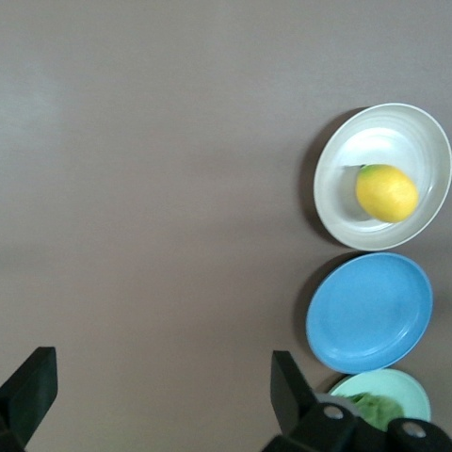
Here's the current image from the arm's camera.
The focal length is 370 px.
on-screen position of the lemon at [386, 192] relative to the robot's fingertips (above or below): above
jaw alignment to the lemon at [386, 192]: right: 26 centimeters, up: 8 centimeters
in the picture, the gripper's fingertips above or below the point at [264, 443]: above
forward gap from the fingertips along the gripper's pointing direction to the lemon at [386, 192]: 30 centimeters
